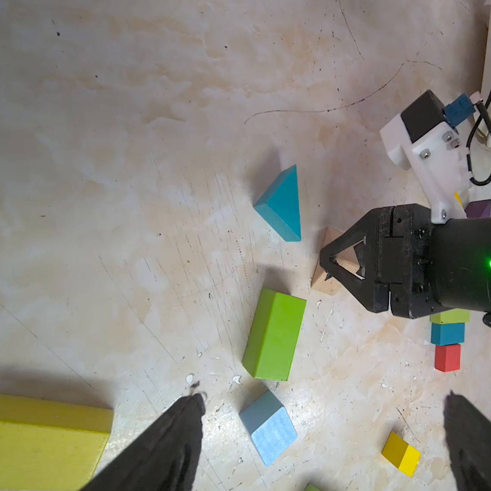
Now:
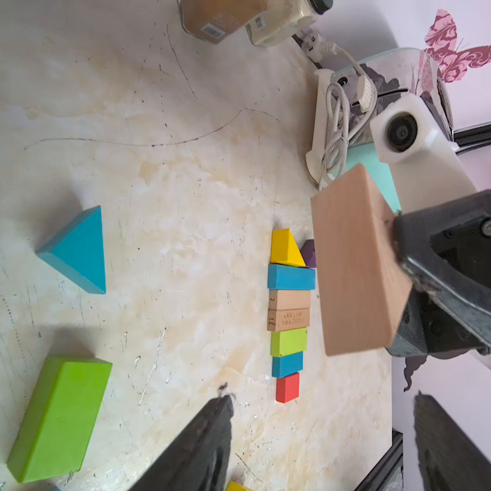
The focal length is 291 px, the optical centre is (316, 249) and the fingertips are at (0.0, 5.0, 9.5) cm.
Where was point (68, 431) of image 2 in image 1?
[279, 347]
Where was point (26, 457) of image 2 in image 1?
[256, 359]
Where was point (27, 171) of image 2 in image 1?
[247, 141]
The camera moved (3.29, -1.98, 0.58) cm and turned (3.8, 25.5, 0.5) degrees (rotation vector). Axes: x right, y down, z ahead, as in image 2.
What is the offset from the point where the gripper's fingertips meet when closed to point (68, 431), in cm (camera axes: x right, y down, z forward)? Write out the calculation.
Same point in image 1: (279, 347)
Lens distortion: small
With the camera's turn undone = (279, 347) rotated by (-3.8, -25.5, -0.5) degrees = (127, 391)
Disparity in x = 127 - 68 = 59 px
Pixels from centre = 127 - 316 = -189 px
Depth = (focal length * move right - pixels from centre * move ahead) / disparity = (291 * 3.29 - (-189) * 0.58) / 59 = (957.39 - (-109.62)) / 59 = 1067.01 / 59 = 18.1 cm
Right of the camera: about -15.5 cm
Down from the camera: about 10.6 cm
Offset = (right, down, depth) - fingertips = (-15.5, 10.6, 18.1) - (0.0, 5.0, 9.5) = (-15.5, 5.6, 8.6) cm
Between the fingers? no
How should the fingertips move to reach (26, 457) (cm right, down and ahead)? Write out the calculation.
Same point in image 1: (256, 359)
Lens distortion: small
With the camera's turn undone = (256, 359) rotated by (-3.8, -25.5, -0.5) degrees = (92, 412)
Disparity in x = 92 - 26 = 66 px
Pixels from centre = 92 - 316 = -224 px
Depth = (focal length * move right - pixels from centre * move ahead) / disparity = (291 * 3.29 - (-224) * 0.58) / 66 = (957.39 - (-129.92)) / 66 = 1087.31 / 66 = 16.5 cm
Right of the camera: about -16.5 cm
Down from the camera: about 11.1 cm
Offset = (right, down, depth) - fingertips = (-16.5, 11.1, 16.5) - (0.0, 5.0, 9.5) = (-16.5, 6.1, 7.0) cm
Between the fingers? no
